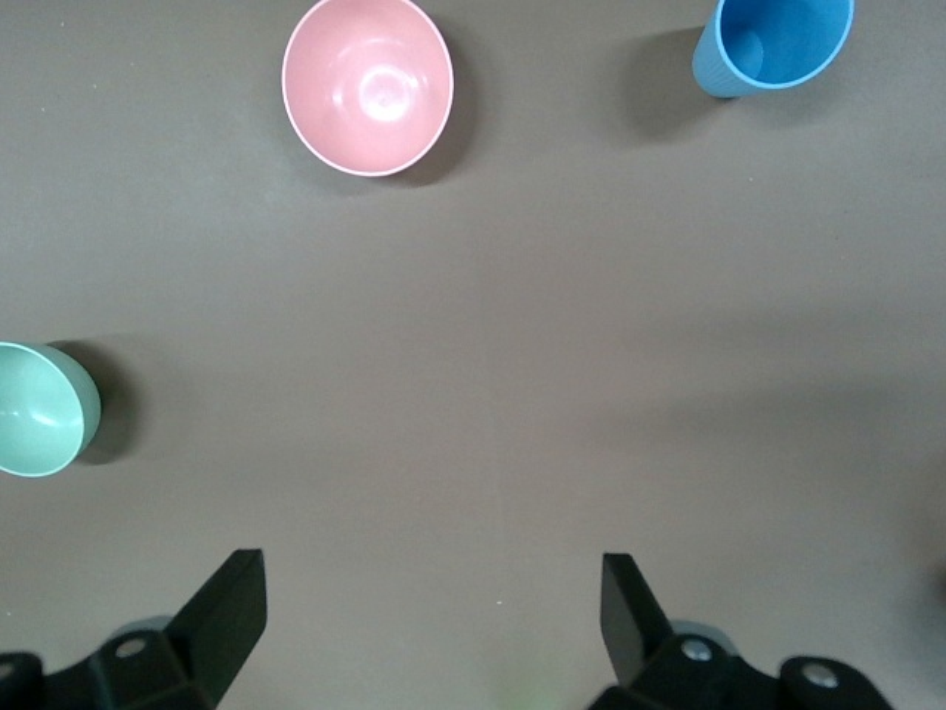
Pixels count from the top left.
1. how far till the fingertips are even with the pink bowl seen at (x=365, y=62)
About 13.4 in.
2. What move in the plane normal to the approach direction makes the tool tip face the pink bowl head-on?
Left: 3.1 in, up: 10.5 in.
